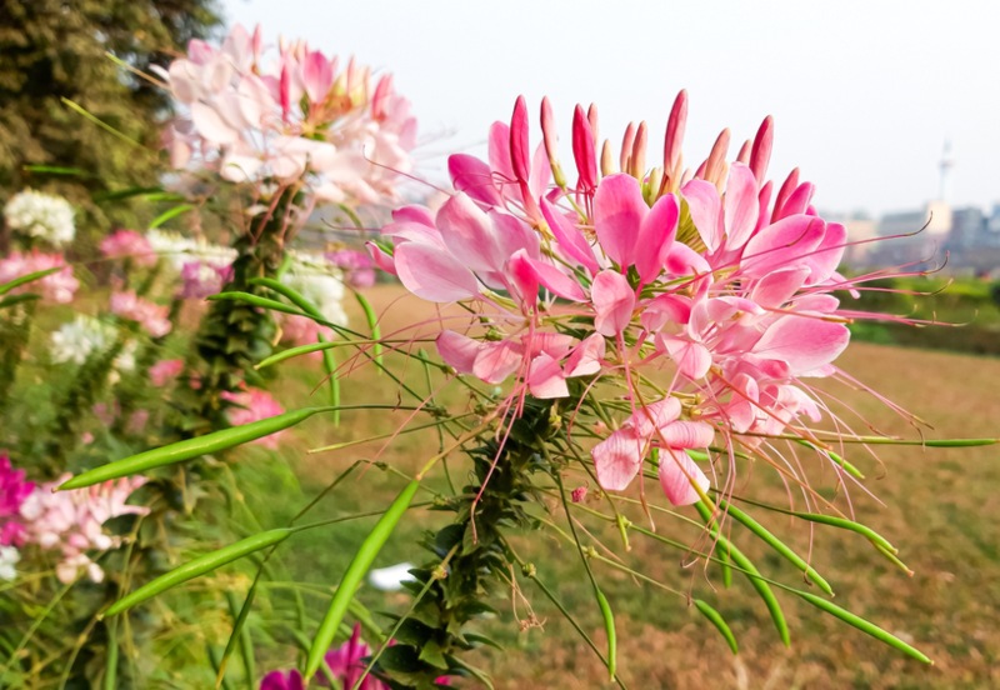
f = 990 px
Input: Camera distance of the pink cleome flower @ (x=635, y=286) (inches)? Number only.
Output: 12.8
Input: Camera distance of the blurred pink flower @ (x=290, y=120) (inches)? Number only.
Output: 20.3
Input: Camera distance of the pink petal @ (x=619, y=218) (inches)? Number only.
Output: 11.4
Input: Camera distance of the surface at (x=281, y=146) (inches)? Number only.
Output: 19.6
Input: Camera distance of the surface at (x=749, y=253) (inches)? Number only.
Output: 11.9
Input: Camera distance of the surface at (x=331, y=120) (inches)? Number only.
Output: 21.3
